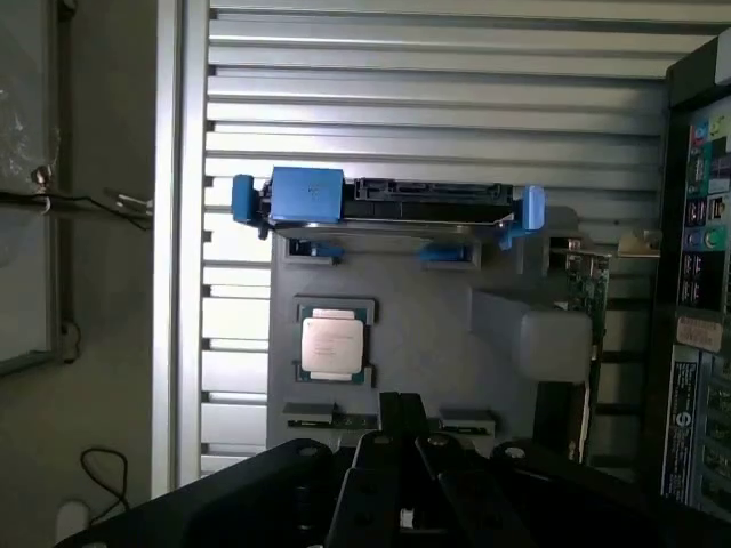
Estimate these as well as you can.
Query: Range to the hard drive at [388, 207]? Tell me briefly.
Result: Close to 172 mm.
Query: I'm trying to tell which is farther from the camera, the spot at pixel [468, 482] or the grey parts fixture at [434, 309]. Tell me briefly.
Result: Probably the grey parts fixture at [434, 309].
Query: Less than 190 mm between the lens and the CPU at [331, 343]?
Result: No.
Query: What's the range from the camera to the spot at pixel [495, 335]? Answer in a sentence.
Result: The spot at pixel [495, 335] sits about 255 mm away.
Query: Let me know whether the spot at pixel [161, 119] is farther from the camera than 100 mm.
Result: Yes.
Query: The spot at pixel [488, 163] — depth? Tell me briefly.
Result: Around 326 mm.
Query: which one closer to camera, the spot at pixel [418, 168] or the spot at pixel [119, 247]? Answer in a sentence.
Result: The spot at pixel [418, 168] sits closer.
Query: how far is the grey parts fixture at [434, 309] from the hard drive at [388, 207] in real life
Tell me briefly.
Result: ~163 mm
